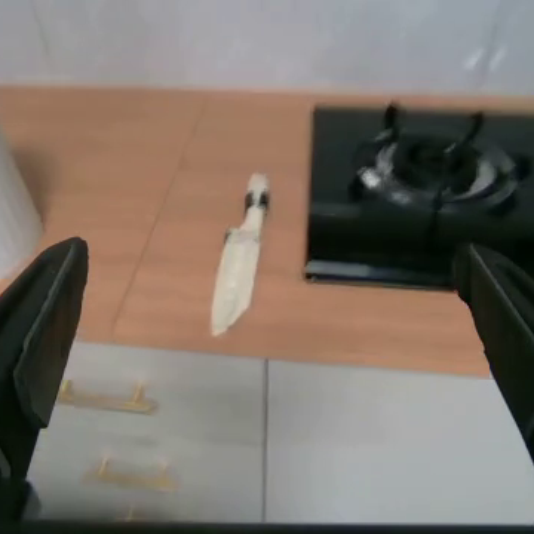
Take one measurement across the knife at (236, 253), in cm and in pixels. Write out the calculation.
Actual size ≈ 4.3 cm
Edges: (222, 251), (258, 258)
Size in the image = √((258 - 222)² + (258 - 251)²) = 37 px
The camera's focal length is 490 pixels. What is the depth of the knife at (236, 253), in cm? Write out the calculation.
Distance from the camera = focal length · actual size / size in the image = 490 · 4.3 / 37 = 56.9 cm
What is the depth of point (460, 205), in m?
0.610
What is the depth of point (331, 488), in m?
0.781
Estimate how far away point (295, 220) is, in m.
0.604
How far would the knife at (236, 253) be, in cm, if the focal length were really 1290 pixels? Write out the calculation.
Distance from the camera = focal length · actual size / size in the image = 1290 · 4.3 / 37 = 149.9 cm
